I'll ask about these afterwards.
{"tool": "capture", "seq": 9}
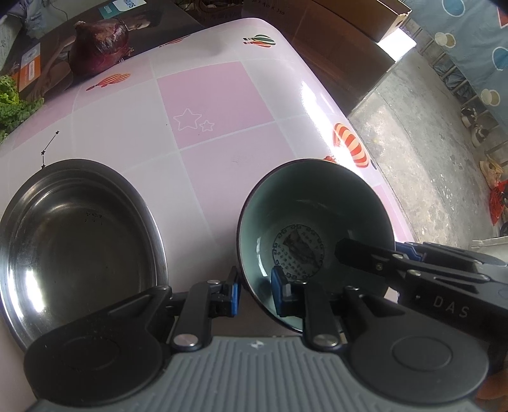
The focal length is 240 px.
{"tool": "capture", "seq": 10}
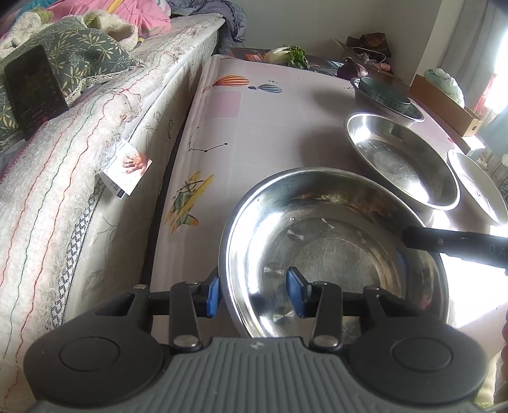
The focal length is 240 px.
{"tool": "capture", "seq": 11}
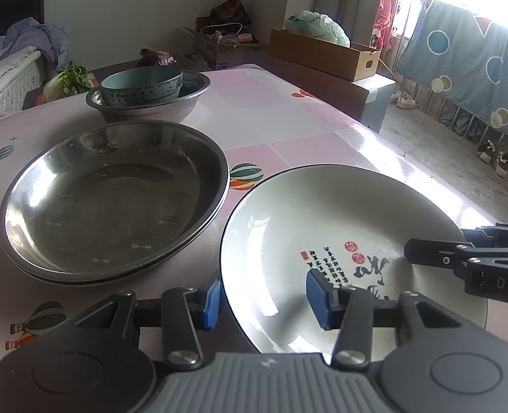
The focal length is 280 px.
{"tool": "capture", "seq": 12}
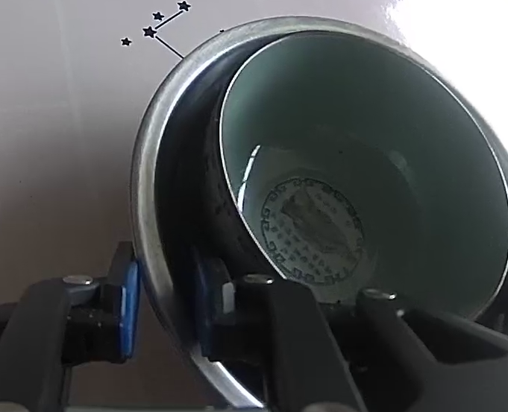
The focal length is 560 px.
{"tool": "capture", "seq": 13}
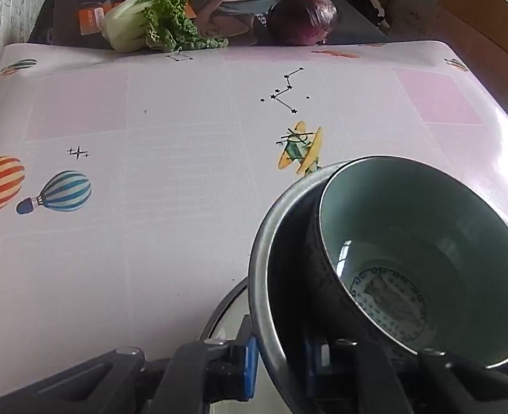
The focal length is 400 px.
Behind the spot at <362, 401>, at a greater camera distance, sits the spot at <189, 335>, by 0.169 metres.
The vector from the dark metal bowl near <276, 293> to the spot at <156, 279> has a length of 0.139 metres.
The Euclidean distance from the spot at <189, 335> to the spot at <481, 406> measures 0.202 metres.
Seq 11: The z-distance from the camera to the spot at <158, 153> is 0.263 metres.
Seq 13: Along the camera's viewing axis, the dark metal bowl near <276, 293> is 0.142 metres out.
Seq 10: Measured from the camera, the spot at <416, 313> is 0.066 metres away.
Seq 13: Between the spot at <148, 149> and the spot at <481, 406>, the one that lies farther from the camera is the spot at <148, 149>.
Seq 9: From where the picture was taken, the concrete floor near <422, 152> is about 0.961 metres away.
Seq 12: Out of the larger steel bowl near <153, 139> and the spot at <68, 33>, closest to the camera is the larger steel bowl near <153, 139>.
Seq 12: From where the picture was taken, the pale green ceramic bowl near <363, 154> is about 0.210 metres away.
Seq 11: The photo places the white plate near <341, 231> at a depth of 0.212 metres.
